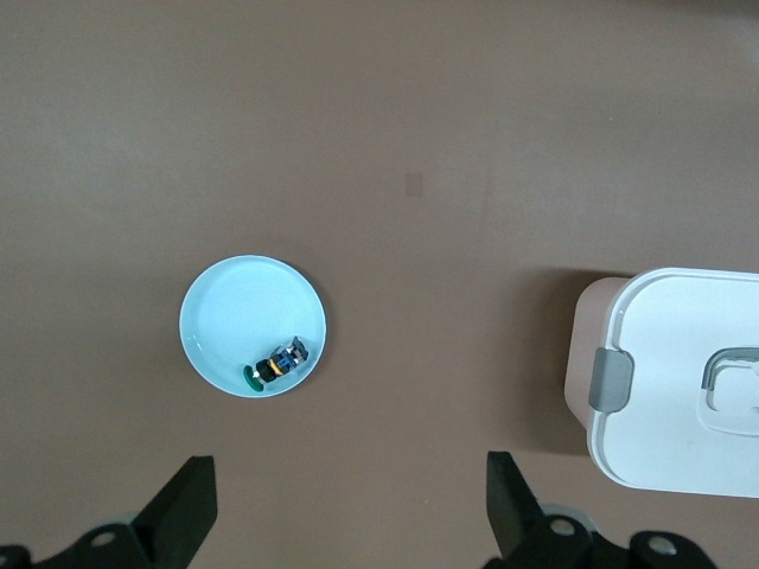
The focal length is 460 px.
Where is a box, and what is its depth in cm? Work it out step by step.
Position in the image: (682, 379)
Endpoints: (673, 268), (673, 491)
Size in pixels = 491 − 268 = 223 px
Actual size ≈ 23.2 cm
Distance = focal length × actual size ÷ size in pixels = 460 × 23.2 ÷ 223 = 47.9 cm
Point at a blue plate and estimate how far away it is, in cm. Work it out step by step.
Position in the image: (231, 301)
Endpoints: (179, 326), (326, 326)
Size in pixels = 326 − 179 = 147 px
Actual size ≈ 18.7 cm
Distance = focal length × actual size ÷ size in pixels = 460 × 18.7 ÷ 147 = 58.5 cm
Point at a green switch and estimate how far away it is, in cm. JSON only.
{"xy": [276, 362], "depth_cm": 56.9}
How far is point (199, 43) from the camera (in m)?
0.550
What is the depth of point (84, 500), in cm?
62.5
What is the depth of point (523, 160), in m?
0.577
